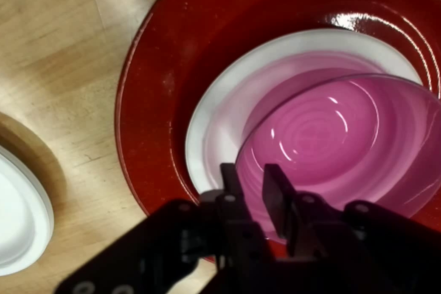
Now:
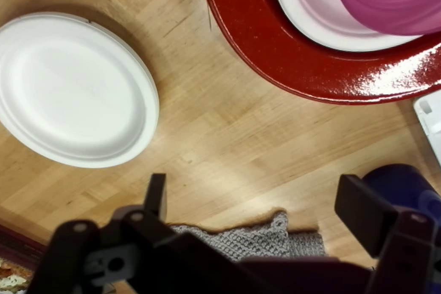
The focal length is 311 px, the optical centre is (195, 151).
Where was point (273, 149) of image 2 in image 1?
hidden
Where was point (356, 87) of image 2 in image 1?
hidden
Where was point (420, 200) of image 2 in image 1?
out of view
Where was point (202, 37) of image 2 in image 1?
[114, 177]
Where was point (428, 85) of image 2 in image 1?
hidden
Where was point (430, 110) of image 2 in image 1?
hidden
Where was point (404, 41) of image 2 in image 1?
hidden
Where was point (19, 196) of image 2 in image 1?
out of view
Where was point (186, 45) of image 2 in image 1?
[96, 179]
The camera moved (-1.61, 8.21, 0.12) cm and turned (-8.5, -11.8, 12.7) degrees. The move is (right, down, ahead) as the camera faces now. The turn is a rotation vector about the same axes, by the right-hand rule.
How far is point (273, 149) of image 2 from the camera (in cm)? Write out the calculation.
Same point in image 1: hidden, so can't triangulate
Depth by eye ≈ 31.9 cm
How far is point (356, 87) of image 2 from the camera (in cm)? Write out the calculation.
Same point in image 1: hidden, so can't triangulate
Depth by eye ≈ 24.5 cm
